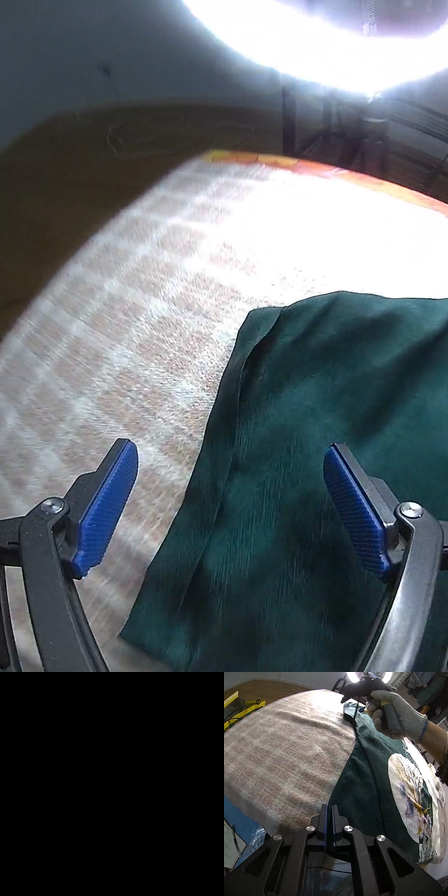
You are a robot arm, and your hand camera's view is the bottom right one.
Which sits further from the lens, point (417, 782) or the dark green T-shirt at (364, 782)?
Point (417, 782) is further away.

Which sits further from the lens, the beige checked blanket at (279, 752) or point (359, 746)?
Point (359, 746) is further away.

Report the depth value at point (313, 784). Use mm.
132 mm, roughly.

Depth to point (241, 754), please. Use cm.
Looks like 10.5 cm.

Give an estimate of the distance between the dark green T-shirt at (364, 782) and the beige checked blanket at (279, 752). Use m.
I'd say 0.138 m.

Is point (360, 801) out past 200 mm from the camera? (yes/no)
no

